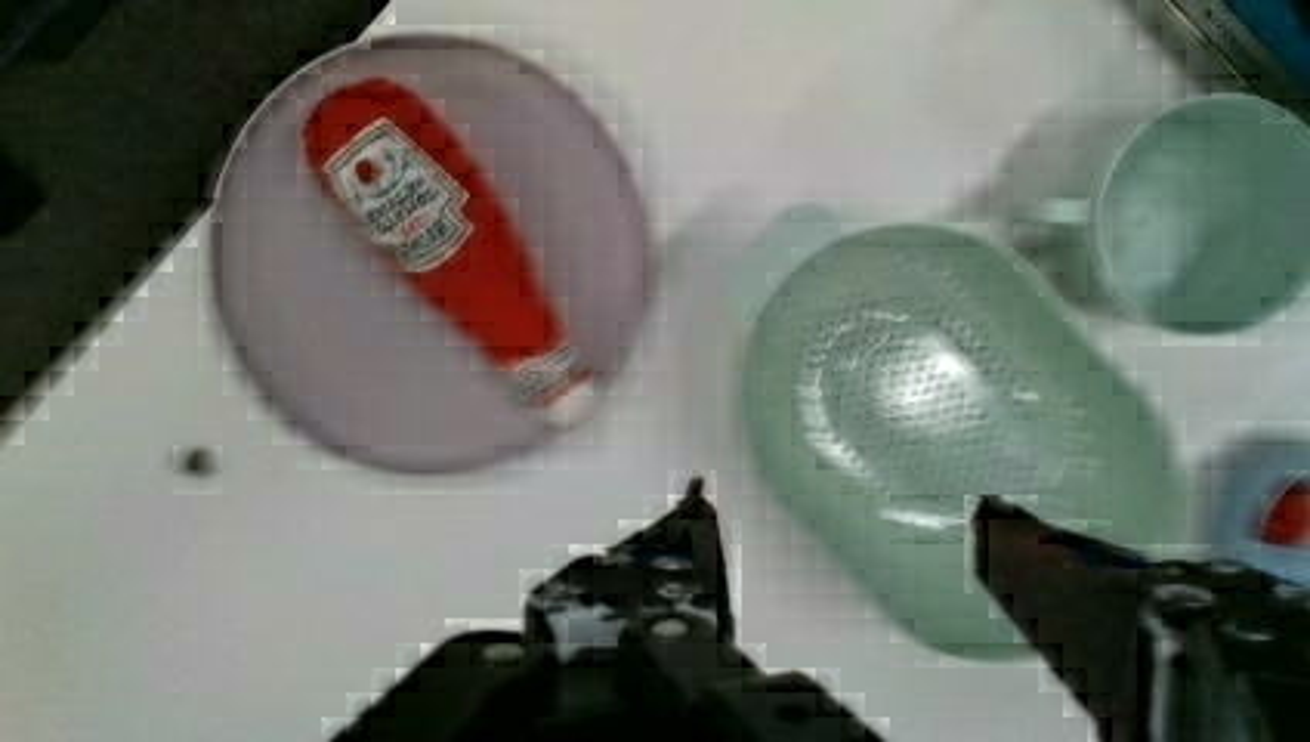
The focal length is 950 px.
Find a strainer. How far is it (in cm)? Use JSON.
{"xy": [1021, 425], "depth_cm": 54.0}
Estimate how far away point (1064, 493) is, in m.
0.54
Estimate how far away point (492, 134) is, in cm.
53.2
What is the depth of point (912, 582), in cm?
53.0
